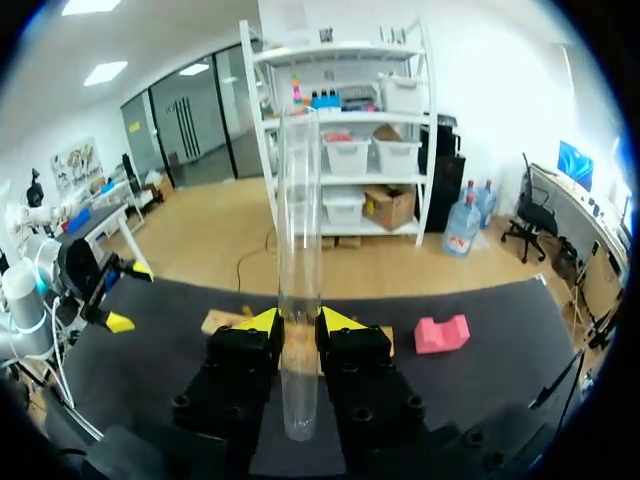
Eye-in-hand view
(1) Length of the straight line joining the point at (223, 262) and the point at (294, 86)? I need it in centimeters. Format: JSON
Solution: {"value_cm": 146.7}
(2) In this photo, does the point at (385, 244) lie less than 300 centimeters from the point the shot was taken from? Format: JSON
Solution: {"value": true}
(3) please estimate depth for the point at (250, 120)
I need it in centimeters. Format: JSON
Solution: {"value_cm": 281.2}
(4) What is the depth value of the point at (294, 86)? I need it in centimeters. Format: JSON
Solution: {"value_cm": 113.0}
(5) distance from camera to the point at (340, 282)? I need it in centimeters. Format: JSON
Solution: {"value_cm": 137.6}
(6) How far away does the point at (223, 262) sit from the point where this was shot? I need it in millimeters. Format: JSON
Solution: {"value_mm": 1694}
